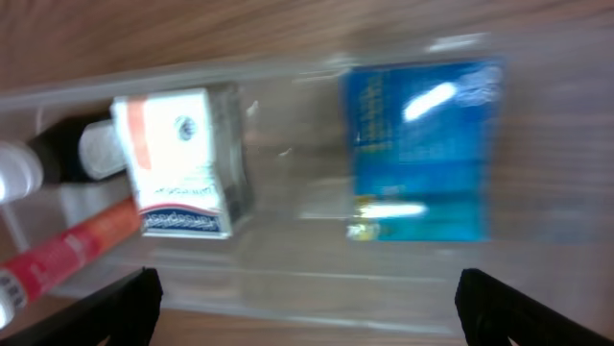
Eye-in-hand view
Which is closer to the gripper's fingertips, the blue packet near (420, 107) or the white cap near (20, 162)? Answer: The blue packet.
